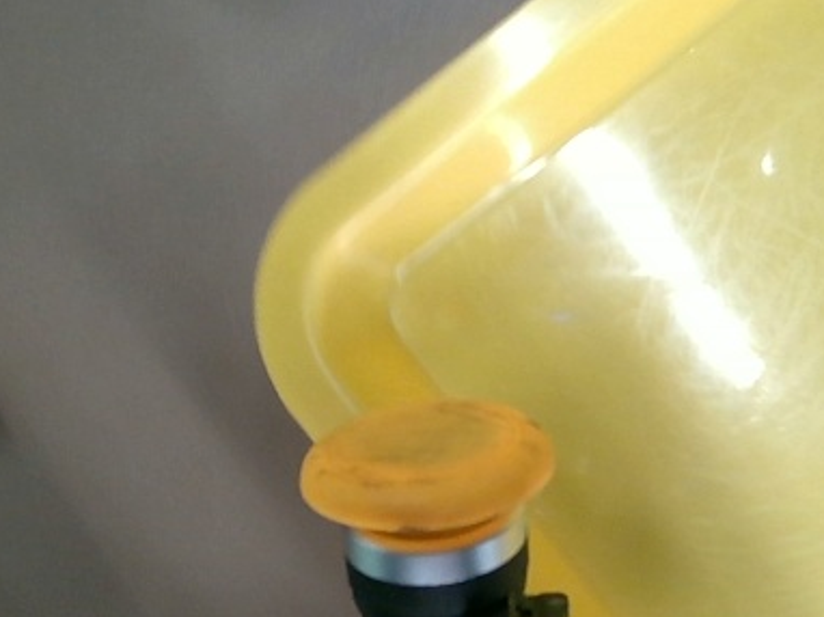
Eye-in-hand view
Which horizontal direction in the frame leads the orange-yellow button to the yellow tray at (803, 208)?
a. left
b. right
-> b. right
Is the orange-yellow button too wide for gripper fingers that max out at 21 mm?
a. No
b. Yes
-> b. Yes
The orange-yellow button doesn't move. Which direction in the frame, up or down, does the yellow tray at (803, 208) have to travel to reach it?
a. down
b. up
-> a. down
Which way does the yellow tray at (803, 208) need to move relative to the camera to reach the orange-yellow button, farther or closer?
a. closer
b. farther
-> a. closer
